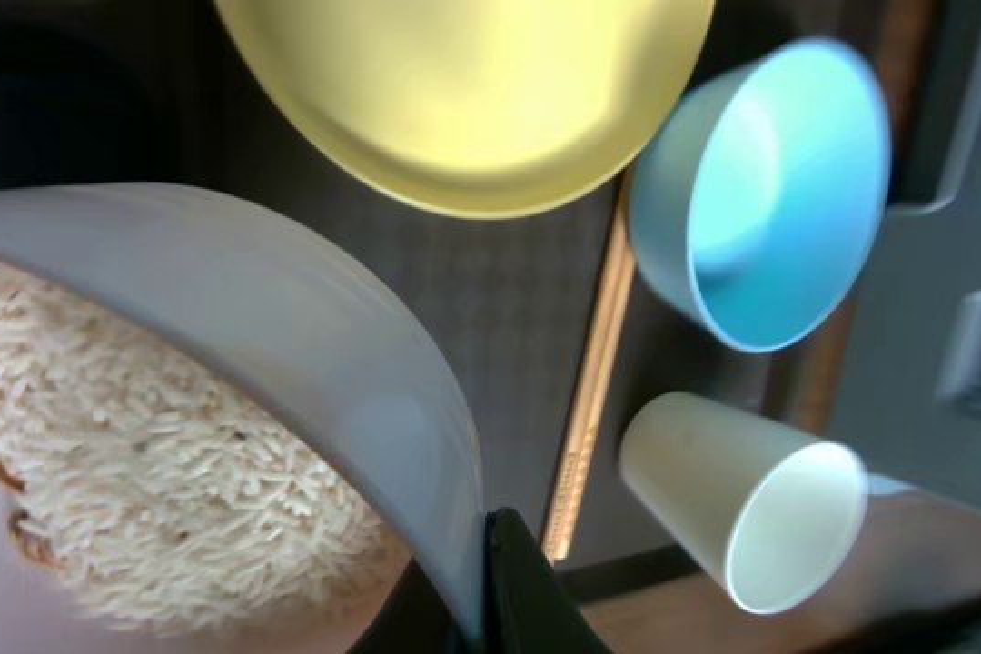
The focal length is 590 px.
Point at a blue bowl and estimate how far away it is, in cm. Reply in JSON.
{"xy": [763, 166], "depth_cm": 27.7}
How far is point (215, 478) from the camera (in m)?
0.13
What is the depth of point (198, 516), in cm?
13.3
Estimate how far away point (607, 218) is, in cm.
26.0
